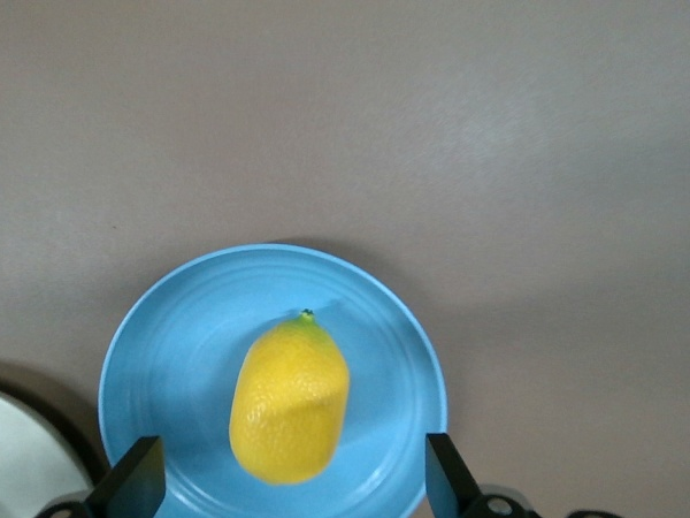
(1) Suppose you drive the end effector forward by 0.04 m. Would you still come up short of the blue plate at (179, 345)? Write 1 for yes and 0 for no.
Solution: 1
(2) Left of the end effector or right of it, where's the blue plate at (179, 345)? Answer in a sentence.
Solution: The blue plate at (179, 345) is positioned to the gripper's left.
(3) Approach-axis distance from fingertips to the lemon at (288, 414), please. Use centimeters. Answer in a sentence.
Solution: Along the gripper's pointing direction, the lemon at (288, 414) lies ahead of the fingertips by 4.6 cm.
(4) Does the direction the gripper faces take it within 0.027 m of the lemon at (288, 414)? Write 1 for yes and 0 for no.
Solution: 1
